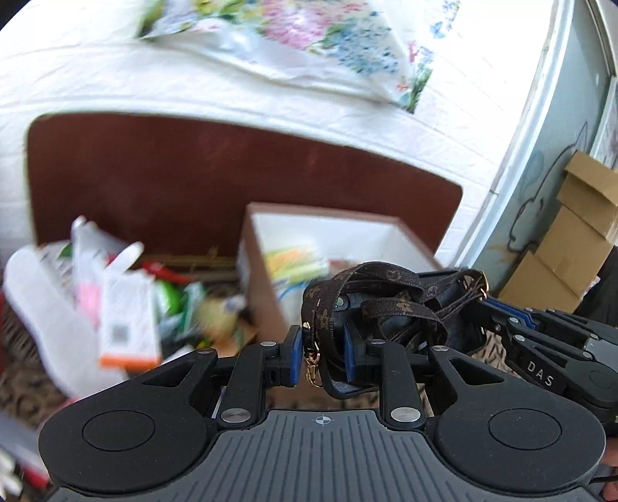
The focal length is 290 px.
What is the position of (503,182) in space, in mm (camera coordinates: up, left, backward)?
(245, -558, -730)

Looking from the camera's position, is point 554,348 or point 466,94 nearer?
point 554,348

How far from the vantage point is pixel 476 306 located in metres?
0.194

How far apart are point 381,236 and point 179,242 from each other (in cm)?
37.6

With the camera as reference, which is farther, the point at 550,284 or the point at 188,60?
the point at 550,284

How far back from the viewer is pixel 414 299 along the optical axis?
17.1 centimetres

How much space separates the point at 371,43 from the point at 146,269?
0.478 m

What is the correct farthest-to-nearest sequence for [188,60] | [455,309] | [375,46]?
[375,46] > [188,60] > [455,309]

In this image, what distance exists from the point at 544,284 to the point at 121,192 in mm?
1464

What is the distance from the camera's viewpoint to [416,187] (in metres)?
0.554

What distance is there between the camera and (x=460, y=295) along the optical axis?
0.200 meters

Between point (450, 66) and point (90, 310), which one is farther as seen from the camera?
point (450, 66)

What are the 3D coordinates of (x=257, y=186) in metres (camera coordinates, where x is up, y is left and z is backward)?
(0.115, 0.095, -0.421)

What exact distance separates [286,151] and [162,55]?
0.237 meters

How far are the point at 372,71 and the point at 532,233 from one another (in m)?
1.180

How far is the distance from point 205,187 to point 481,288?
1.217 ft

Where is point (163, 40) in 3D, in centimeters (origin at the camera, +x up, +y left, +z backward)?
(27.6, 19.6, -23.8)

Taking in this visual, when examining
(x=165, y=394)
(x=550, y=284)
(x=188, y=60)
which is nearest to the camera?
(x=165, y=394)

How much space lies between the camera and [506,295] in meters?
1.178

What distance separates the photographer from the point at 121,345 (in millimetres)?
229

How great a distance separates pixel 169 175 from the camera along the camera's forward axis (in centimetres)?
35.3

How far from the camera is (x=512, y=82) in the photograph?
1.748 ft

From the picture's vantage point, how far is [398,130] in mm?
500
